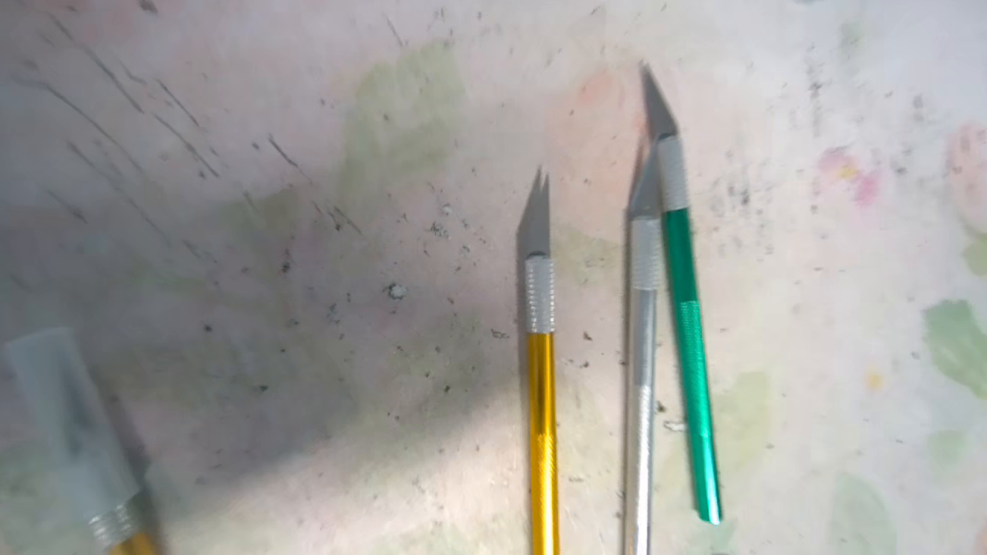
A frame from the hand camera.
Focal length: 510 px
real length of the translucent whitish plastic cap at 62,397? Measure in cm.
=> It measures roughly 4.1 cm.
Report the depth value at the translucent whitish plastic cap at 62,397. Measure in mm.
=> It's about 115 mm away.
